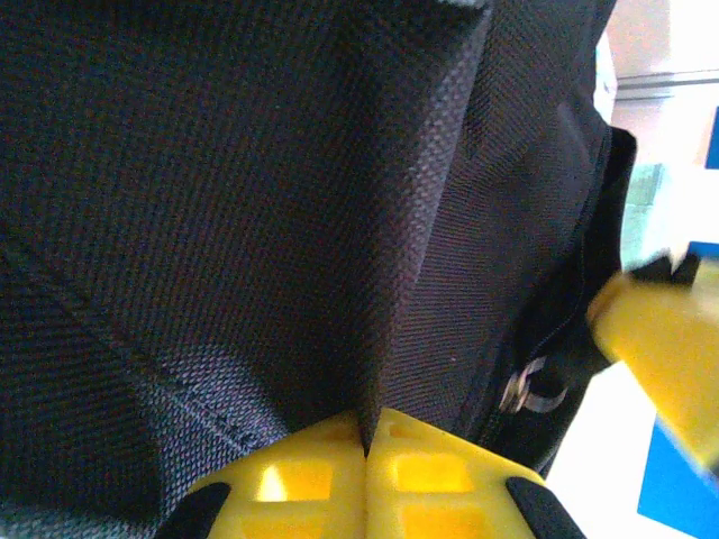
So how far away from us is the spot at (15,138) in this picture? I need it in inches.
about 2.6 in

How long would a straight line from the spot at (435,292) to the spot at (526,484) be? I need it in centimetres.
about 7.3 cm

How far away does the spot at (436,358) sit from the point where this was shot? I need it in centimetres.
about 14.1 cm

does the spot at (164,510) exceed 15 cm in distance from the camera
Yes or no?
no

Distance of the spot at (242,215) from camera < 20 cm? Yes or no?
yes

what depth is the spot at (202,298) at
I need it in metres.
about 0.083 m

